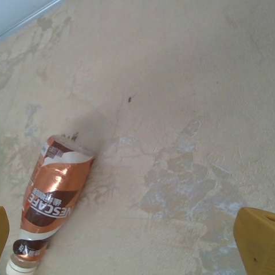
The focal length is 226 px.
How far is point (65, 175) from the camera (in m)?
0.231
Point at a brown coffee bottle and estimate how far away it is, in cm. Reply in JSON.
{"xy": [54, 194], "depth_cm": 23.1}
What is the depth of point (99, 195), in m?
0.270
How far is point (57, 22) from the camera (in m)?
0.401
